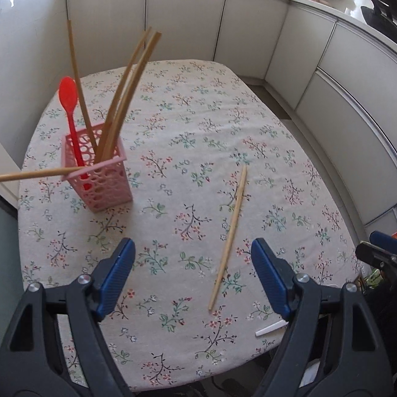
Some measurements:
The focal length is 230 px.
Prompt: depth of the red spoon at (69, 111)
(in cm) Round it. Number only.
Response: 16

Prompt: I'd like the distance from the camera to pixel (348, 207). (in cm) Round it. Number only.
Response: 70

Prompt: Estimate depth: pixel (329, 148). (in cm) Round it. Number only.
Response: 75

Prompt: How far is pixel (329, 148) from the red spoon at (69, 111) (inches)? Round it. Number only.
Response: 39

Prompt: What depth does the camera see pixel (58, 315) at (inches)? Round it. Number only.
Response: 6

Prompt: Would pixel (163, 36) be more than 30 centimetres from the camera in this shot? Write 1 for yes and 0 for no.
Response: 1

